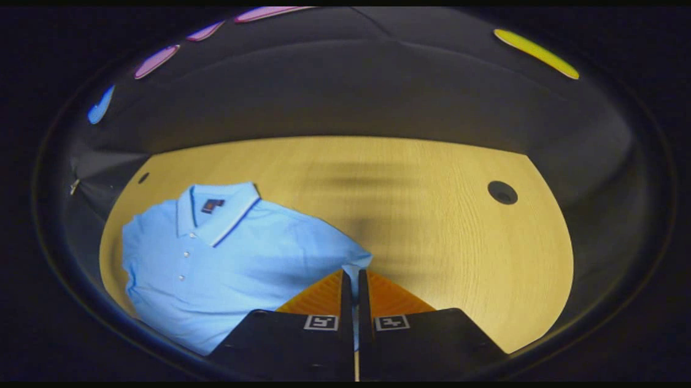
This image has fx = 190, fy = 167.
Report the point-to-point distance between pixel (x=265, y=115) and the wooden table at (x=438, y=215). Give it in cm. Answer in JSON.
=> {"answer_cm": 36.0}
Is the light blue polo shirt at (x=229, y=258) nearer to the point the photo was taken from than pixel (x=265, y=115)? Answer in JSON.
=> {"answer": true}
Which of the two, the wooden table at (x=438, y=215) or pixel (x=418, y=305), is further from the camera? Answer in JSON.
=> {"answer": "wooden table at (x=438, y=215)"}
the depth at pixel (x=429, y=213)? Give it in cm. Answer in JSON.
=> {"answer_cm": 23.8}
Tell me whether pixel (x=326, y=295) is closer to the camera than pixel (x=486, y=241). Answer in JSON.
=> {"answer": true}
Find the depth of pixel (x=472, y=232). Give it in cm. Answer in JSON.
=> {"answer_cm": 21.1}
